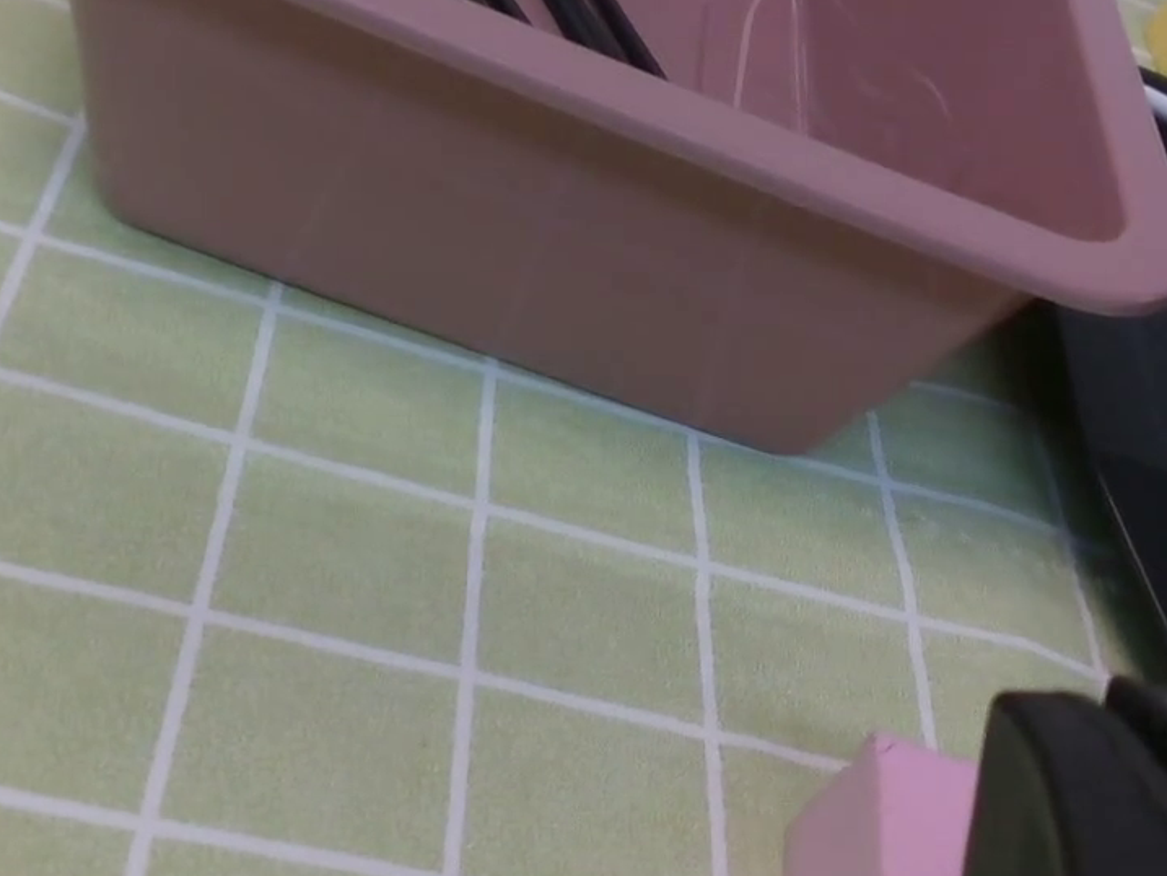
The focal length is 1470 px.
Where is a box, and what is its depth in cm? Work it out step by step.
Location: (534, 222)
Opposite edges: (91, 140), (1161, 140)
Apparent size = 1161 - 91 = 1070 px
Real size ≈ 20.9 cm
Depth = focal length * real size / apparent size = 1470 * 20.9 / 1070 = 28.7 cm
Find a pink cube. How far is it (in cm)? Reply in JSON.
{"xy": [886, 873], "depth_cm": 22.0}
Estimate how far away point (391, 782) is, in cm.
23.9
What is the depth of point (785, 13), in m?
0.47
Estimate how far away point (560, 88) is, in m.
0.23
